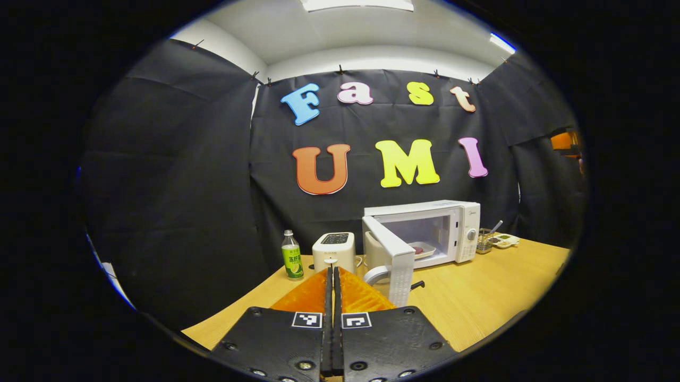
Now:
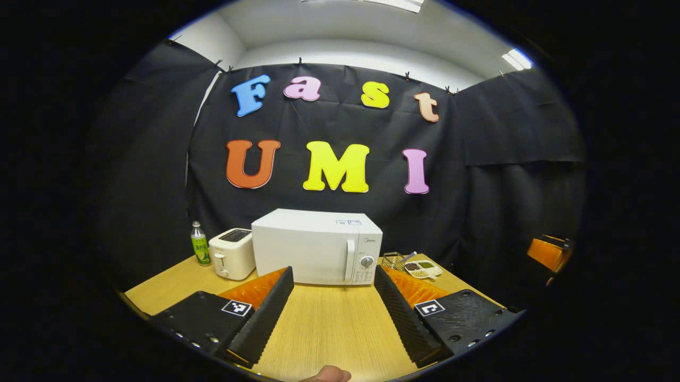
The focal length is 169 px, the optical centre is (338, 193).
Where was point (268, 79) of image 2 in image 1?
[316, 87]
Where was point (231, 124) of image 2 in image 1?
[291, 133]
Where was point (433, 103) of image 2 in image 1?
[466, 95]
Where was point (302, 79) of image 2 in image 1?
[350, 85]
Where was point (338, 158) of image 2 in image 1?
[406, 154]
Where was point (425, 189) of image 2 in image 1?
[484, 171]
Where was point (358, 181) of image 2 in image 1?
[429, 172]
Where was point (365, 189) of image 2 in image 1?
[437, 179]
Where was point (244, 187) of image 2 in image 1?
[320, 193]
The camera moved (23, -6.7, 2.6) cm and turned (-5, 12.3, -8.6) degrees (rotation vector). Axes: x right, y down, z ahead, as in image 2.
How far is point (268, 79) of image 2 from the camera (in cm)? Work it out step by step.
In image 1: (316, 87)
Lens distortion: too large to triangulate
Depth by eye ≈ 77.4 cm
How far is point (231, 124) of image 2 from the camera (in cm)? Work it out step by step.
In image 1: (291, 133)
Lens distortion: too large to triangulate
Depth by eye ≈ 75.6 cm
